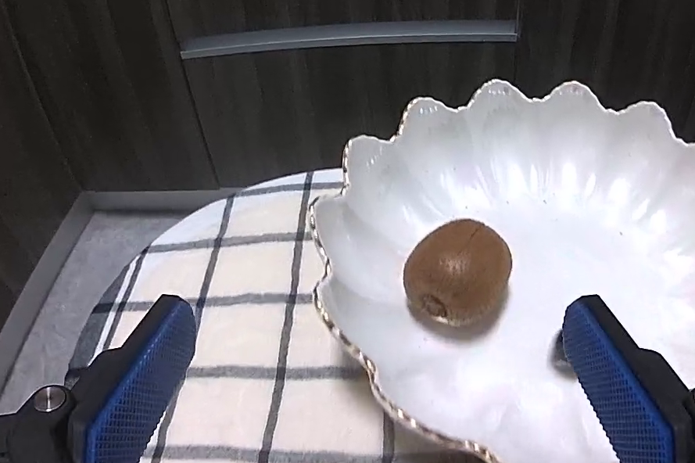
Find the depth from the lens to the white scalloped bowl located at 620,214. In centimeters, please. 31.9 centimeters
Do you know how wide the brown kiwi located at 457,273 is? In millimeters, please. 59 millimeters
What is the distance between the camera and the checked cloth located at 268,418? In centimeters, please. 23.3 centimeters
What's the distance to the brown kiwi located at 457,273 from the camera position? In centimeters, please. 24.3 centimeters
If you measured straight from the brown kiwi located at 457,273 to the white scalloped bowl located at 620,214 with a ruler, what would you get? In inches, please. 6.2 inches
